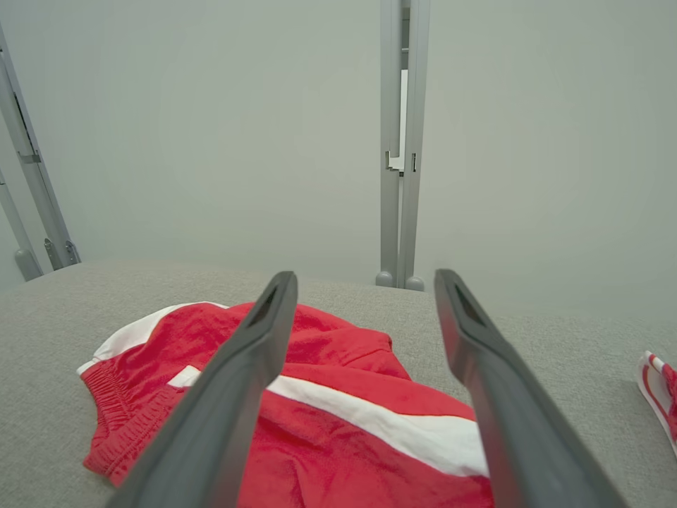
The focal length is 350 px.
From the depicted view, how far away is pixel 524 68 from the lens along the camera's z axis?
1.806ft

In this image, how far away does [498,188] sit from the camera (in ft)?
2.08

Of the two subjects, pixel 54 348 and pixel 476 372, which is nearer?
pixel 476 372

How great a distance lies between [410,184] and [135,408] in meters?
0.57

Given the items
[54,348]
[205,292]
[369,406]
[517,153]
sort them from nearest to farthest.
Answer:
[369,406] → [54,348] → [205,292] → [517,153]

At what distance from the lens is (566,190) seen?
59.8cm

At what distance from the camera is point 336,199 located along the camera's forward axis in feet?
2.49

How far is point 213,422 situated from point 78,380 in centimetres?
34.0

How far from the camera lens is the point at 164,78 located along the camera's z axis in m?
0.78

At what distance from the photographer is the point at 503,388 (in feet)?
0.22

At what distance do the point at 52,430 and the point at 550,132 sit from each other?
742mm

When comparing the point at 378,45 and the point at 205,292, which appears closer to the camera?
the point at 205,292

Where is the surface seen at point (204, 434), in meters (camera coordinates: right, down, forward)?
(-0.024, 0.032, 0.062)

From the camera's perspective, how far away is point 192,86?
0.76 metres

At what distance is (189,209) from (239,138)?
249 mm

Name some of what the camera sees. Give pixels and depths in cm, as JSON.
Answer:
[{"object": "garment", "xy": [339, 416], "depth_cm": 22.0}]

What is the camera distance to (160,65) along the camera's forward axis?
769 mm

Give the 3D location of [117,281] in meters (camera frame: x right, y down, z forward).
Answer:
(-0.320, 0.039, 0.513)
